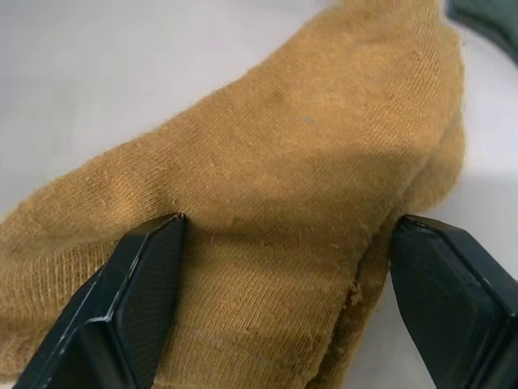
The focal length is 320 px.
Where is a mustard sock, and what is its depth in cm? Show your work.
Position in the image: (267, 186)
Edge pixels: (31, 194), (446, 194)
Size in pixels = 446 - 31 = 415 px
True size ~ 13.0 cm
Distance = focal length * true size / size in pixels = 320 * 13.0 / 415 = 10.0 cm
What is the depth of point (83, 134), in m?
0.11
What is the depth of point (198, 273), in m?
0.09
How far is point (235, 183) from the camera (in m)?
0.10
